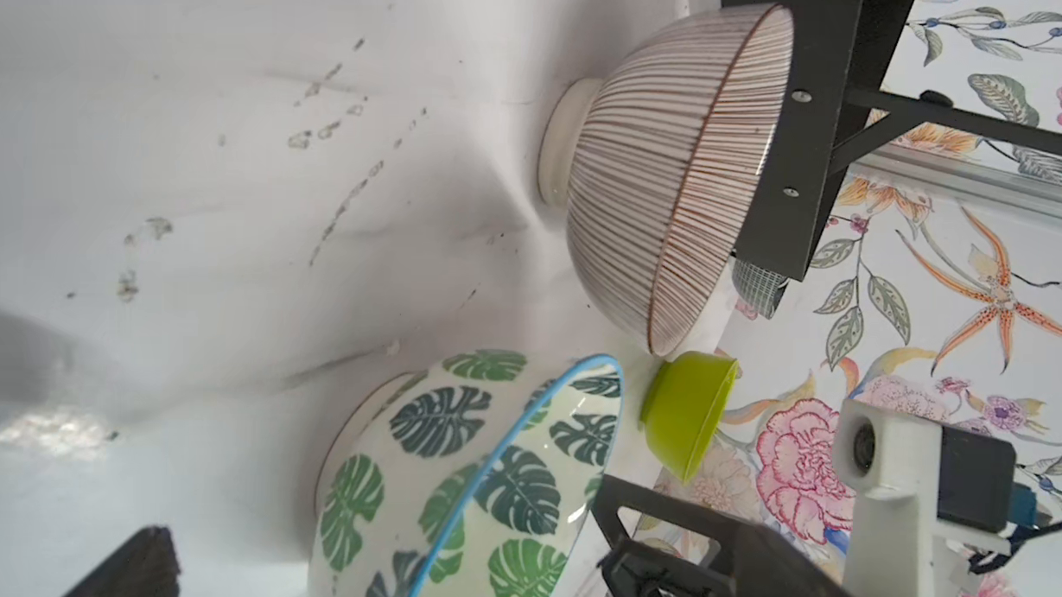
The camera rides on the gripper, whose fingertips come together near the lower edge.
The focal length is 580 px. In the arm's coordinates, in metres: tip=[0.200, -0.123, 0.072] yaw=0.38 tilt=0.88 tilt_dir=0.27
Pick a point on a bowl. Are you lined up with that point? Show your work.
Bowl: at (652, 158)
Spot straight below the gripper: (224, 376)
Offset right in the picture ≈ 0.103 m
Offset up in the picture ≈ 0.028 m
Picture right, in the arm's axes = (cos(yaw), sin(yaw)) = (cos(0.38), sin(0.38)) = (0.929, 0.371)
Picture up, in the arm's axes = (-sin(yaw), cos(yaw)) = (-0.371, 0.929)
Move = offset right × picture right + offset up × picture up = 0.103 × (0.929, 0.371) + 0.028 × (-0.371, 0.929) = (0.085, 0.064) m
New position = tip + move = (0.200, -0.123) + (0.085, 0.064) = (0.285, -0.059) m
Distance to move = √(0.085² + 0.064²) = 0.106 m
Lined up (within 0.02 m)? 0.106 ≥ 0.02, so no
